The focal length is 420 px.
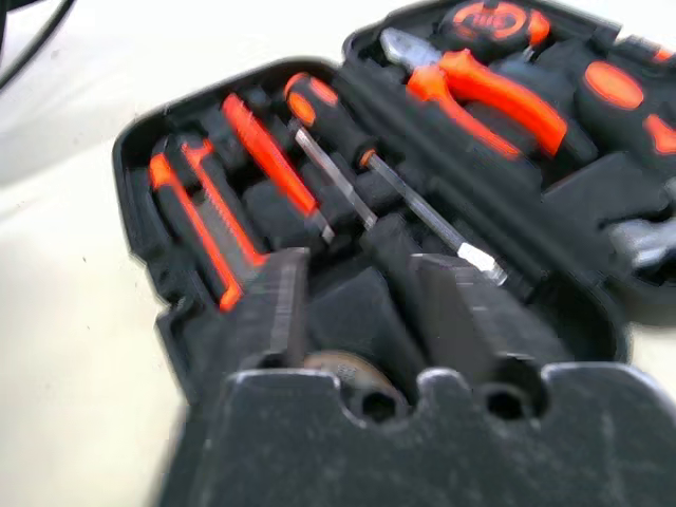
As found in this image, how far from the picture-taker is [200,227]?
189mm

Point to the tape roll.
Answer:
(343, 368)

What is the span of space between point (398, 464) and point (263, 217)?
15.4 cm

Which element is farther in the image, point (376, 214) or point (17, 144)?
point (17, 144)

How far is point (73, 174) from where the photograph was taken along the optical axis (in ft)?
0.821

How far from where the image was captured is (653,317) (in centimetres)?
14.8

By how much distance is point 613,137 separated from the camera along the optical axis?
0.188 metres

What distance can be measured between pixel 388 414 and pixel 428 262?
5.9 centimetres

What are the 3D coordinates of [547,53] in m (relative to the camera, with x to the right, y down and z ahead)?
(0.121, -0.112, 0.232)

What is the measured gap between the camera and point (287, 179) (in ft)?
0.656

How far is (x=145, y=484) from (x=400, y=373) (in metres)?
0.096

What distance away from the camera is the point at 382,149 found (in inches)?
8.20

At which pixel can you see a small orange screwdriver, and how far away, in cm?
[265,148], 21.0 cm

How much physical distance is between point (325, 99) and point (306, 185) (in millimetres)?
54

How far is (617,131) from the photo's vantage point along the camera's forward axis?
0.186 metres

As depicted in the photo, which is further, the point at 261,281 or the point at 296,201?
the point at 296,201

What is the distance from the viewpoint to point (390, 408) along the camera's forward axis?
2.27 inches

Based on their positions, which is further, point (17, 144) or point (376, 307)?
point (17, 144)

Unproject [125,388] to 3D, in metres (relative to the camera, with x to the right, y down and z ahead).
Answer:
(-0.083, 0.055, 0.165)
